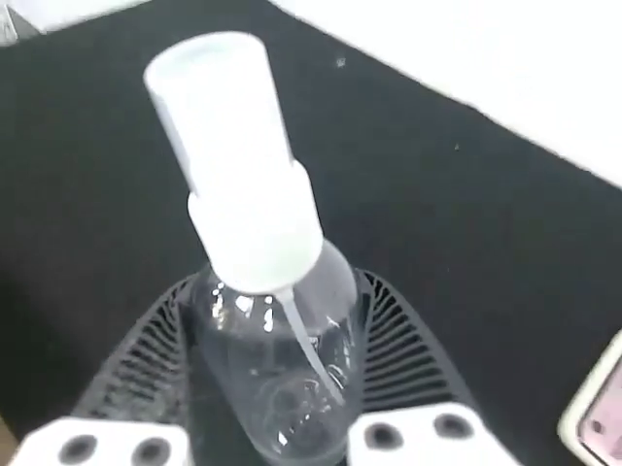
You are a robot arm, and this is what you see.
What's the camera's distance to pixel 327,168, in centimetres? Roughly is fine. 28 centimetres
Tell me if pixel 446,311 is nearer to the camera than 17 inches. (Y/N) Y
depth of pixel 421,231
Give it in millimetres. 252 millimetres
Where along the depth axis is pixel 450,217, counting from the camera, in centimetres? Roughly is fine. 26 centimetres
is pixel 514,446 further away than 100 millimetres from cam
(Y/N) Y
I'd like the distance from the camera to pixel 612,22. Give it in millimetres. 286 millimetres
